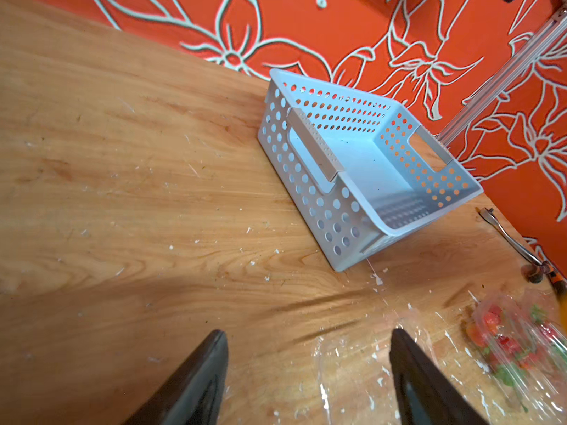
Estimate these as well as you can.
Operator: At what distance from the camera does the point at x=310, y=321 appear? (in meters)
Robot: 0.200 meters.
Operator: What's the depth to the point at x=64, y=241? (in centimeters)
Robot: 17.0 centimeters.
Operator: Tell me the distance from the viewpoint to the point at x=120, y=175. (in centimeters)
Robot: 21.2 centimeters.
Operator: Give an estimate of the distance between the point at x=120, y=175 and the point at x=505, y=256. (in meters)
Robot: 0.607 meters.
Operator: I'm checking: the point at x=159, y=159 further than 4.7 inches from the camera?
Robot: Yes.
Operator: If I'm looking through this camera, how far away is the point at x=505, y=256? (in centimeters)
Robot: 41.7 centimeters.
